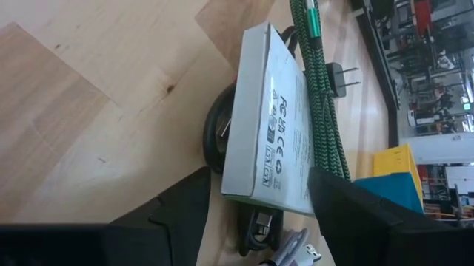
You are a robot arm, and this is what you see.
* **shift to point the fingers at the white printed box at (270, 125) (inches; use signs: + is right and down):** (+0.1, -0.9)
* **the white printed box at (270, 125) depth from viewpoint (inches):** 4.1
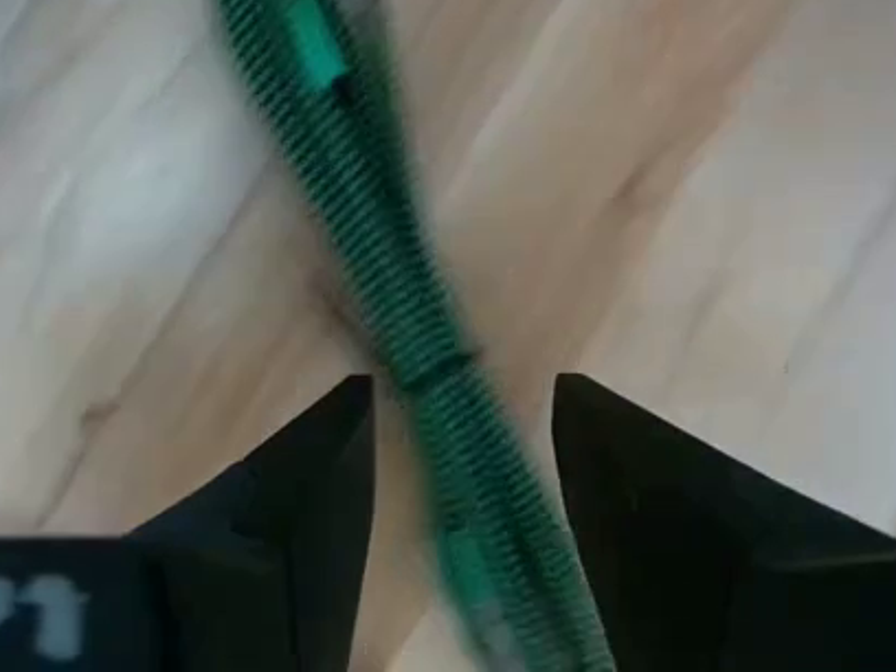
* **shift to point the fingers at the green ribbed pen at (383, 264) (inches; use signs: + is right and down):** (-0.6, -0.5)
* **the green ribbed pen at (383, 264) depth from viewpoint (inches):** 5.3
